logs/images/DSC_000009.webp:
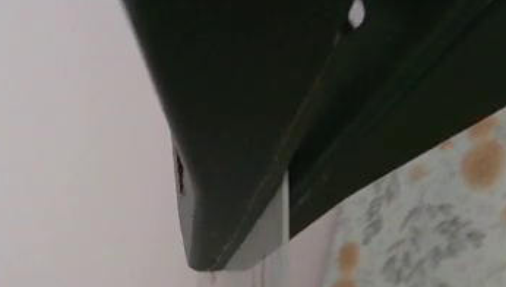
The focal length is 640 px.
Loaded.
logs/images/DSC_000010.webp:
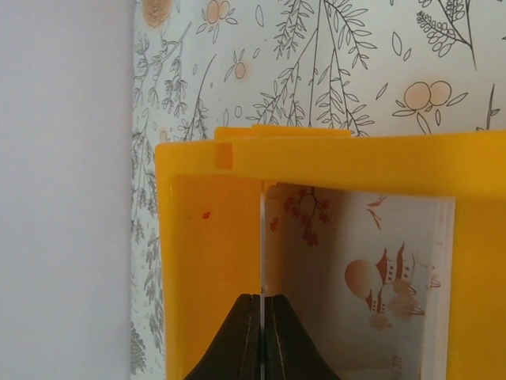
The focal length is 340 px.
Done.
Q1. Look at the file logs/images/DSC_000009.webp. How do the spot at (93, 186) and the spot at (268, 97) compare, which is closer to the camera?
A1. The spot at (268, 97)

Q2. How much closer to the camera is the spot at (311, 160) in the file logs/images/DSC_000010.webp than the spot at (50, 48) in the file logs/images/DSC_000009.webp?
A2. 17.0 inches

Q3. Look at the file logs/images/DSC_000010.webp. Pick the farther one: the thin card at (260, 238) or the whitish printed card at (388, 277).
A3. The thin card

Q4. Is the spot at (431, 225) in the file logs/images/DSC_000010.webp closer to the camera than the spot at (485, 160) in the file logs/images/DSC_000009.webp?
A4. Yes

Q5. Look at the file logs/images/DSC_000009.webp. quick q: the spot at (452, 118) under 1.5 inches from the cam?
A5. No

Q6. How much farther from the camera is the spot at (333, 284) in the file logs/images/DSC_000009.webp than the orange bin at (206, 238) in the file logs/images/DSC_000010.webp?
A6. 19.5 inches

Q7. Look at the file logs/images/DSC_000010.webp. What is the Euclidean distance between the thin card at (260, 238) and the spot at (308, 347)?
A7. ~2.5 inches

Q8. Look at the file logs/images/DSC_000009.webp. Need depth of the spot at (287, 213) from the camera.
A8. ~3.8 inches

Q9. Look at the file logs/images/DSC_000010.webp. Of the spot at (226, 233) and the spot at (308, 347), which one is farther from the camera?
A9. The spot at (226, 233)

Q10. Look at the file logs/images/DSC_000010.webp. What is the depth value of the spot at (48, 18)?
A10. ~8.9 inches

